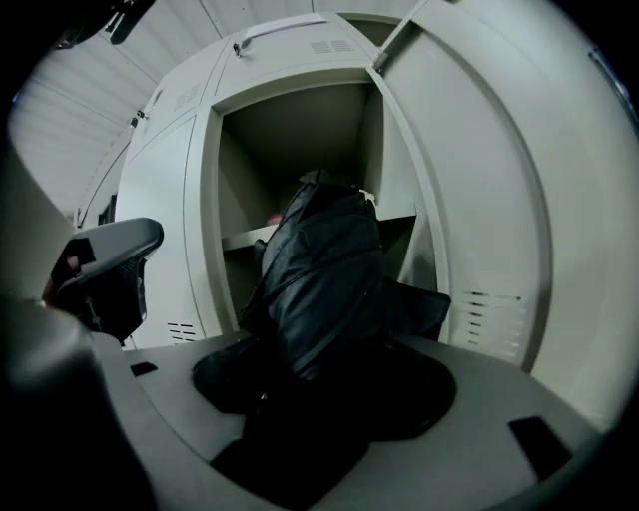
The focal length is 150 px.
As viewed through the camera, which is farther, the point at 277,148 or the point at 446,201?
the point at 277,148

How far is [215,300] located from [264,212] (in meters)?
0.299

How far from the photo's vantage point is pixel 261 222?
1.206 ft

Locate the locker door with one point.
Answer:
(479, 199)

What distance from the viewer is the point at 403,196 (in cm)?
20.5

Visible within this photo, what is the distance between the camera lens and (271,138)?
0.961ft

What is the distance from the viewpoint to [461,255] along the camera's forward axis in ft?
0.379

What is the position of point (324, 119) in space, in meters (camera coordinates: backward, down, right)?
(-0.261, -0.292, 0.008)

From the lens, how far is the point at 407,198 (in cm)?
19.5

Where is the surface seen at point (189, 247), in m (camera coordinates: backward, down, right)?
(-0.147, -0.008, -0.158)

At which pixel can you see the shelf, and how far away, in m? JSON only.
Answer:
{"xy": [244, 238], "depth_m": 0.194}

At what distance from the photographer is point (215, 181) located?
0.542 feet

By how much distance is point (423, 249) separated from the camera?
0.572 feet

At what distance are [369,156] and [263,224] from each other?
309 millimetres

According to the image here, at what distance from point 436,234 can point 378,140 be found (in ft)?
0.711

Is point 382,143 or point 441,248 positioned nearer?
point 441,248

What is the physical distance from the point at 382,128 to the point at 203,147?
27.7cm

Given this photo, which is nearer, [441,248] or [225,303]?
[441,248]

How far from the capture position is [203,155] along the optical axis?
14.6cm
